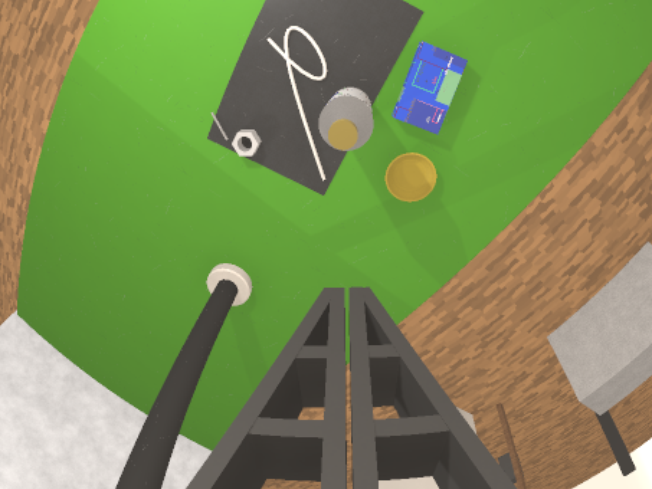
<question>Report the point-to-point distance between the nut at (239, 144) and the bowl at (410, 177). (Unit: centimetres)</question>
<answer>28.1</answer>
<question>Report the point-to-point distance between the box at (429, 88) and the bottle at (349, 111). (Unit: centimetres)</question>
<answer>18.0</answer>
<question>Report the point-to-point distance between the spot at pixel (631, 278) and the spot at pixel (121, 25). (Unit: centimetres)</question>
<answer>214.4</answer>
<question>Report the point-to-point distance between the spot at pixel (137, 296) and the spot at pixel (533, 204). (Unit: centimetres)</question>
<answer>144.5</answer>
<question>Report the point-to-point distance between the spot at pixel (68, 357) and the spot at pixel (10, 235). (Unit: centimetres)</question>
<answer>149.2</answer>
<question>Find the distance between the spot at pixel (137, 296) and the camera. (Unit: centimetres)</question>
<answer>77.3</answer>
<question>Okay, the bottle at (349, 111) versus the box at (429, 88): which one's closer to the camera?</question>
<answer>bottle</answer>
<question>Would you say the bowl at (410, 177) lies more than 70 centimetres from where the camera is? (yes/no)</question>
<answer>No</answer>
